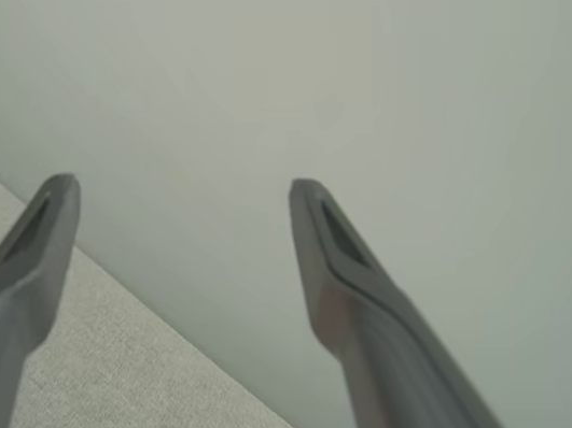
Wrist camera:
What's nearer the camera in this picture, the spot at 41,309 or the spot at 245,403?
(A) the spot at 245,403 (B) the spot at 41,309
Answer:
B
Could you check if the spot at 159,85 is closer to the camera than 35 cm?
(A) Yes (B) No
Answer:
B
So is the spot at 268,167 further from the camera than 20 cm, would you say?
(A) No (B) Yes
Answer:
B
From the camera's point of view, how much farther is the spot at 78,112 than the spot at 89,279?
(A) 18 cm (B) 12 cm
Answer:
A
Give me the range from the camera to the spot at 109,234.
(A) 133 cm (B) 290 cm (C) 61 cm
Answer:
C
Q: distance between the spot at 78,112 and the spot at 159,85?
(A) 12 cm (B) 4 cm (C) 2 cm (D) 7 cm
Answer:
A
